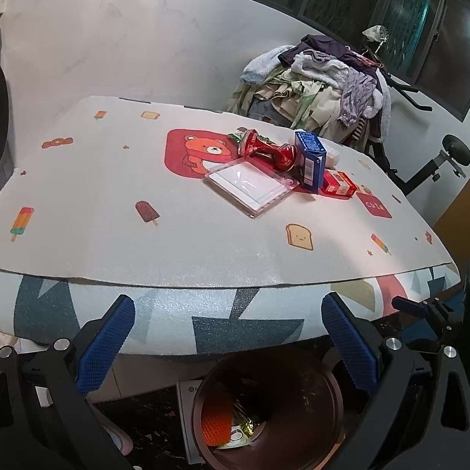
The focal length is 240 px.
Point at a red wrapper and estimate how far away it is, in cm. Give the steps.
Position in the image: (266, 150)
Edge pixels: (240, 140), (295, 161)
Apparent size = √((295 - 240)² + (161 - 140)²) = 59 px
Physical size ≈ 10.2 cm
Depth = focal length × physical size / apparent size = 240 × 10.2 / 59 = 41.5 cm
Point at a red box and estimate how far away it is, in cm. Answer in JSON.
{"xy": [338, 185], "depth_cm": 41.6}
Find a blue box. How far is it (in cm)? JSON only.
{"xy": [311, 161], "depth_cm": 36.0}
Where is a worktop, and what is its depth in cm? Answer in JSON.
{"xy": [190, 242], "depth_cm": 25.7}
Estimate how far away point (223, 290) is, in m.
0.228
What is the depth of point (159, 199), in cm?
28.9
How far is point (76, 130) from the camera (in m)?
0.350
